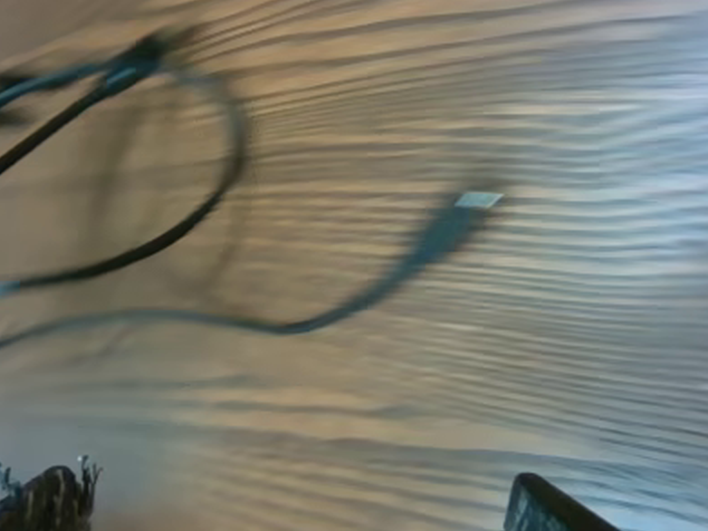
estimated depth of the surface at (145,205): 277 mm.
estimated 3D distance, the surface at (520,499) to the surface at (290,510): 175 mm.
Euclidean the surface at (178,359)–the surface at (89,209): 100 mm.
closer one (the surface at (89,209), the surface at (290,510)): The surface at (290,510).
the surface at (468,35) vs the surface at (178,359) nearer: The surface at (468,35).
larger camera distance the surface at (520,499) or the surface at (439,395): The surface at (439,395).
